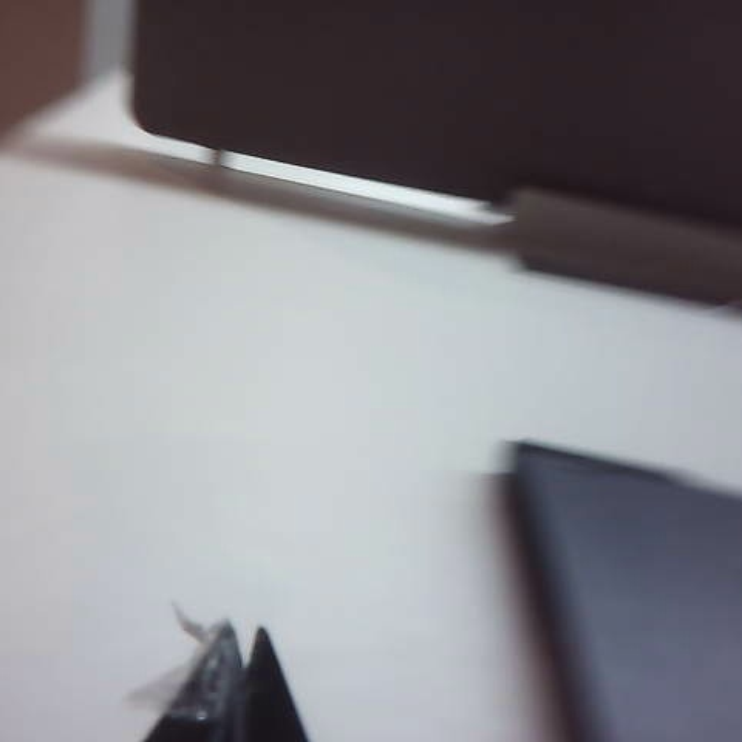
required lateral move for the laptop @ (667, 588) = right
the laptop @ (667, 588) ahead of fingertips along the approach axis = 16.4 centimeters
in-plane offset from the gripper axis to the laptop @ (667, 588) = 16.6 centimeters to the right and 15.5 centimeters down
